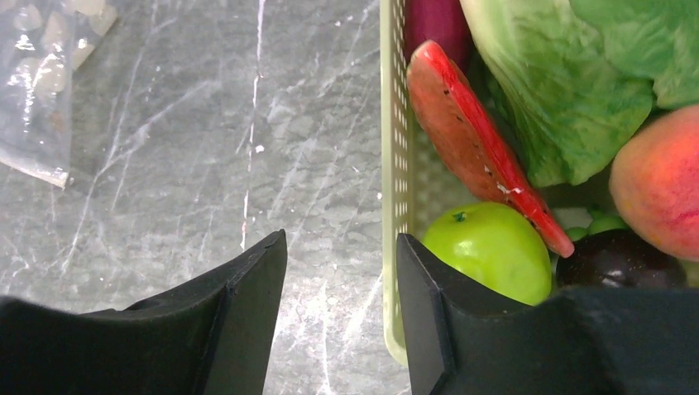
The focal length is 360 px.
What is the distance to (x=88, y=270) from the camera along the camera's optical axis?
355mm

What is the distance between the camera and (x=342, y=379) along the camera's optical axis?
0.30 metres

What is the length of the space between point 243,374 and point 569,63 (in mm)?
199

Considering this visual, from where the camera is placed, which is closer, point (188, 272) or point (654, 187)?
point (654, 187)

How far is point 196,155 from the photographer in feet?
1.06

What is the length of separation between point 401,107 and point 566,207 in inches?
5.44

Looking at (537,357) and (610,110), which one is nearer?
(537,357)

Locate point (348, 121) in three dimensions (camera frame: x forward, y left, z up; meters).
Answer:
(0.291, 0.001, 0.062)

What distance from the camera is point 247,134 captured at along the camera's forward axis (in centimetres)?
31.2

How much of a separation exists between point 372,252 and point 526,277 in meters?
0.12

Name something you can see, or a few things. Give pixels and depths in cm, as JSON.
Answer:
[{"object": "green ball", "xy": [490, 247], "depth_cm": 19.6}, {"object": "basket", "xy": [393, 107], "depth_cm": 20.7}]

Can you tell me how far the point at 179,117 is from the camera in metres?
0.33

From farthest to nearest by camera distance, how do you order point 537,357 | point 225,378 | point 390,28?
point 390,28 → point 225,378 → point 537,357

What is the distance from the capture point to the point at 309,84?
298 mm

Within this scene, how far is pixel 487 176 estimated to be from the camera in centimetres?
22.6

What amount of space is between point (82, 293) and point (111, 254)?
0.05m

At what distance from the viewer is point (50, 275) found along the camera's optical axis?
366 millimetres

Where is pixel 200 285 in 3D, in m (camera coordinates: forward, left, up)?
(0.090, 0.037, -0.022)
